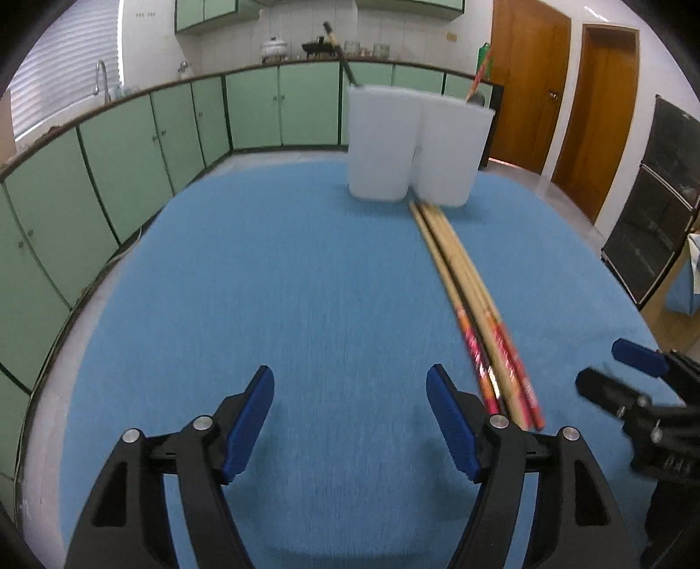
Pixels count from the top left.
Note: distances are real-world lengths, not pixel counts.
| the spot at x=425, y=466 to the spot at x=489, y=230 straight line | 24.0 cm. |
| the spot at x=166, y=315 to the spot at x=446, y=145 straight line | 28.9 cm. |
| the spot at x=307, y=152 to the spot at x=425, y=415 straight line | 211.5 cm. |
| the spot at x=425, y=415 distance from lens | 13.1 cm. |
| distance camera to the spot at x=166, y=315 | 16.6 cm. |
